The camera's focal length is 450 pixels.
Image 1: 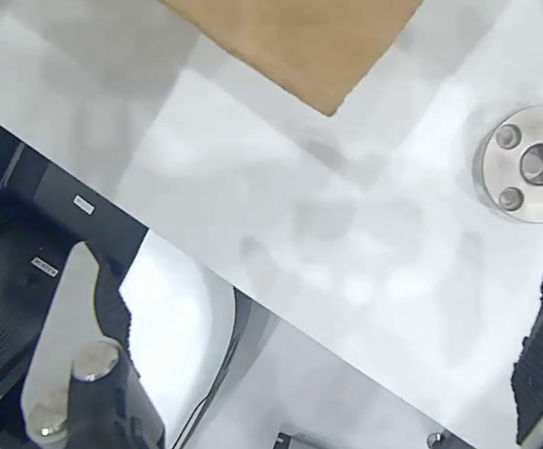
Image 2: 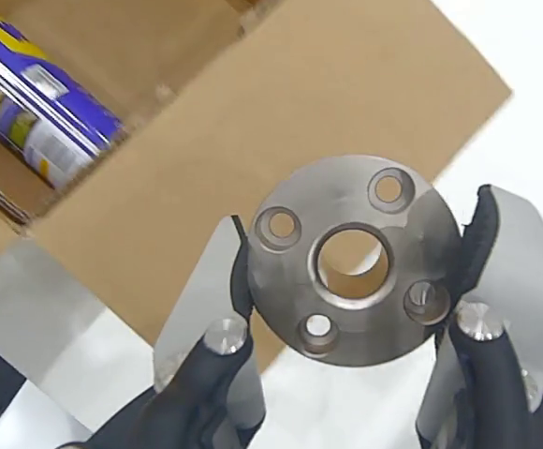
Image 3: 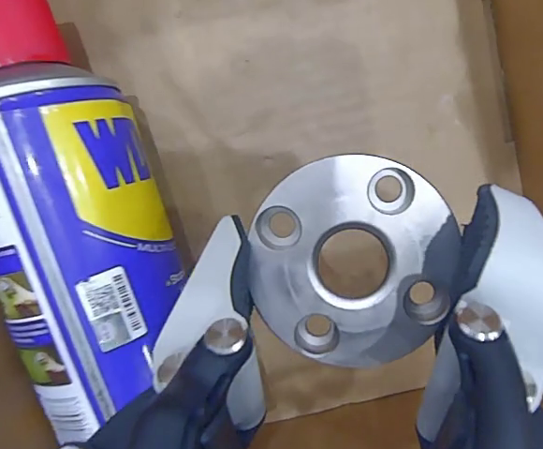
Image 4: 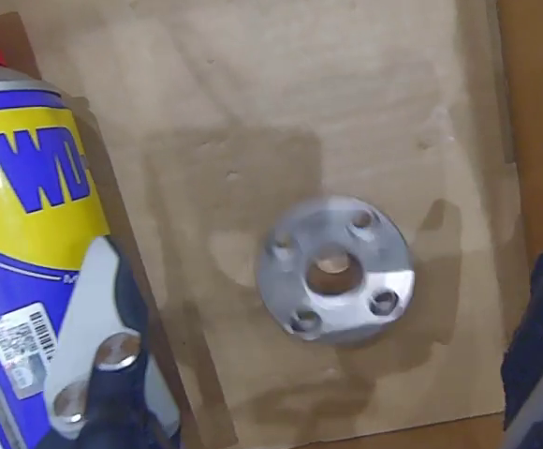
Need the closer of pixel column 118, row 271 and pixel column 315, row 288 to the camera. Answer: pixel column 118, row 271
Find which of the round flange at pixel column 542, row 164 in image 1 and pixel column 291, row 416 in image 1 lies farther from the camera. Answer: pixel column 291, row 416 in image 1
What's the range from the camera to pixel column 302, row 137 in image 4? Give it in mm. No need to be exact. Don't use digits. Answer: one hundred seventy-four millimetres
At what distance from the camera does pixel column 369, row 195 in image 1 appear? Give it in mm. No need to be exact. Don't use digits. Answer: two hundred forty-two millimetres
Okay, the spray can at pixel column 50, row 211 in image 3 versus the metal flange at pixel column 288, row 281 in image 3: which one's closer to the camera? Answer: the metal flange
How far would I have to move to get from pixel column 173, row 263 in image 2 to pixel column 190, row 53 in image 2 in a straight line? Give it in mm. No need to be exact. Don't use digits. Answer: two hundred thirty-four millimetres
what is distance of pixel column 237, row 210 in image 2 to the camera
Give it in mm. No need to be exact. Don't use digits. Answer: two hundred seventeen millimetres
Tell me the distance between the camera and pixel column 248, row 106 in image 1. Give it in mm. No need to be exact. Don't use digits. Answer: two hundred fifty-two millimetres
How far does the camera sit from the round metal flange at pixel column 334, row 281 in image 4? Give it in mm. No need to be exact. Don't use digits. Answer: one hundred eighty-two millimetres
